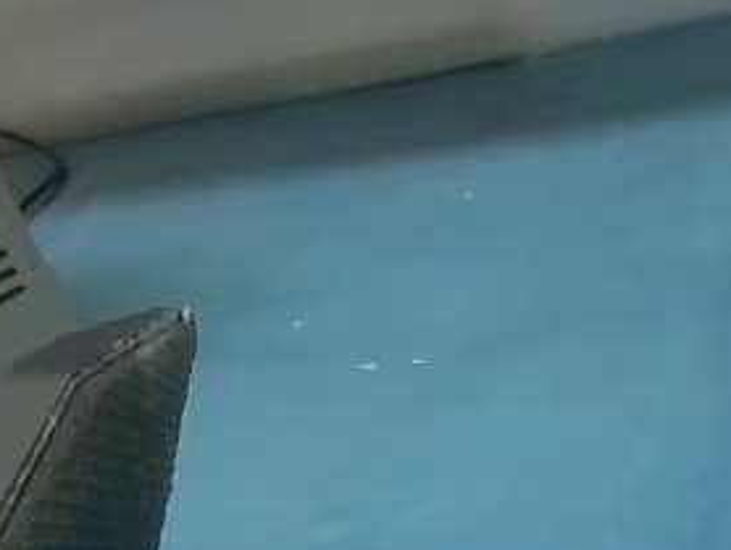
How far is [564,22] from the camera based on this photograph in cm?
69.4

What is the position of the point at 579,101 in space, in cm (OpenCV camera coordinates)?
(13.3, -10.7, 62.4)

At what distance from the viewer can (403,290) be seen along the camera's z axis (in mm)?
501

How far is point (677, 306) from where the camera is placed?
419 millimetres

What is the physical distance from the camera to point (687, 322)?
1.337ft

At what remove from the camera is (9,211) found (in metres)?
0.48

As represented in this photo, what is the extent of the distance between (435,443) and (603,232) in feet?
0.51

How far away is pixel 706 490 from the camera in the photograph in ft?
1.08

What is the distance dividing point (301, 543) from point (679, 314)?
178mm

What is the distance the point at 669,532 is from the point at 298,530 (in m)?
0.13

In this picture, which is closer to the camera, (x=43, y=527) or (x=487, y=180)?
(x=43, y=527)

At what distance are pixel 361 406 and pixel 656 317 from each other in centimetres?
12.8

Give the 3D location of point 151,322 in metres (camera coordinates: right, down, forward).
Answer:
(-0.020, 0.004, 0.098)

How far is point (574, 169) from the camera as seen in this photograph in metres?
0.55

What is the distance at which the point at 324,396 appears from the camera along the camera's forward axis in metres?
0.44

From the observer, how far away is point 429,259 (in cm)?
51.8

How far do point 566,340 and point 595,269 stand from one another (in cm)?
5.5

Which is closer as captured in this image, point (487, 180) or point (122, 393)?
point (122, 393)

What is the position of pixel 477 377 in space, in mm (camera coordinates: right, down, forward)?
(47, 42, 421)

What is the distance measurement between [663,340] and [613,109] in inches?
9.39
